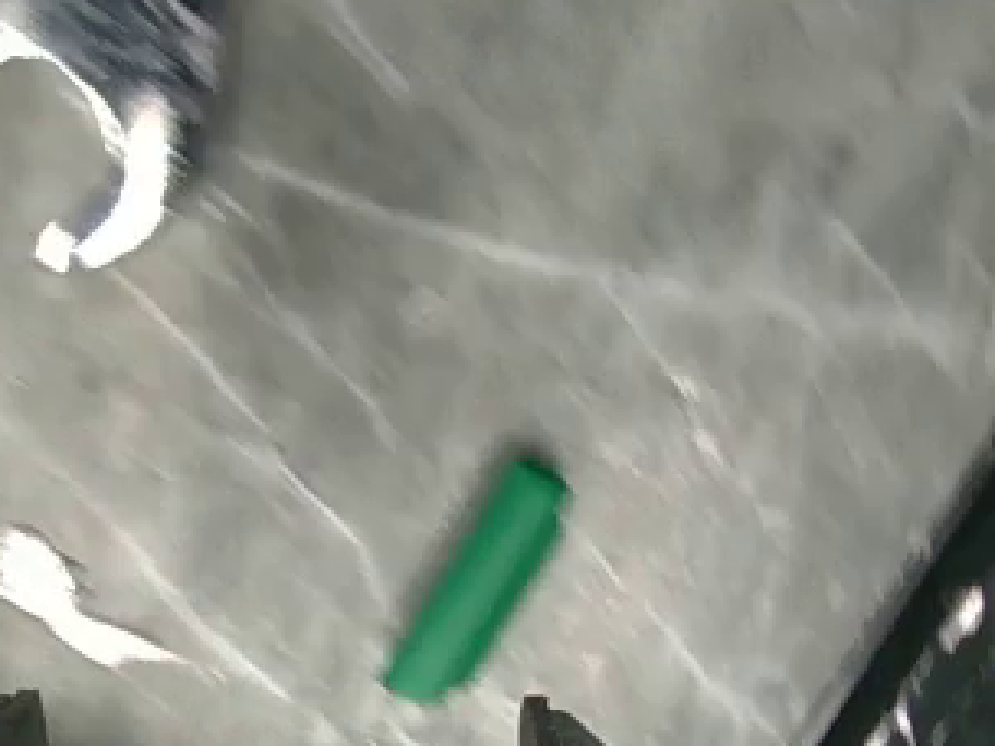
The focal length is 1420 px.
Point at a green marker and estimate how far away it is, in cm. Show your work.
Location: (502, 551)
Endpoints: (416, 698), (549, 469)
Size in the image = √((549 − 416)² + (698 − 469)²) = 265 px
Physical size ≈ 4.3 cm
Distance from the camera = focal length × physical size / size in the image = 1420 × 4.3 / 265 = 23.0 cm
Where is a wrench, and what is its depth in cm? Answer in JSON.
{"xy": [86, 1], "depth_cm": 19.2}
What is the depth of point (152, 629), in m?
0.23
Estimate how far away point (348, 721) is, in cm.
23.9
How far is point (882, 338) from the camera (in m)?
0.21
